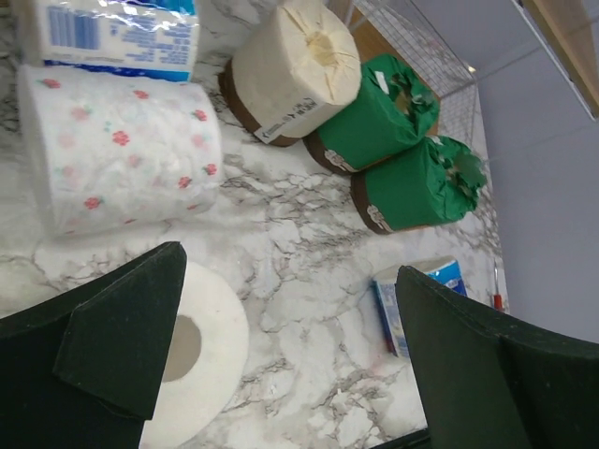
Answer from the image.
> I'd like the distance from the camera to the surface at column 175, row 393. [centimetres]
The depth is 21.5 centimetres.
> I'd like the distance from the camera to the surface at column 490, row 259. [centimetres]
The depth is 74.0 centimetres.
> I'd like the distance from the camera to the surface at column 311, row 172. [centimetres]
The depth is 47.5 centimetres.
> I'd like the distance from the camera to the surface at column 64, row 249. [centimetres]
The depth is 29.1 centimetres.
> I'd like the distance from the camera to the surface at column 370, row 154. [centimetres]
The depth is 44.6 centimetres.
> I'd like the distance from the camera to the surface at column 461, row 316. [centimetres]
The depth is 9.0 centimetres.
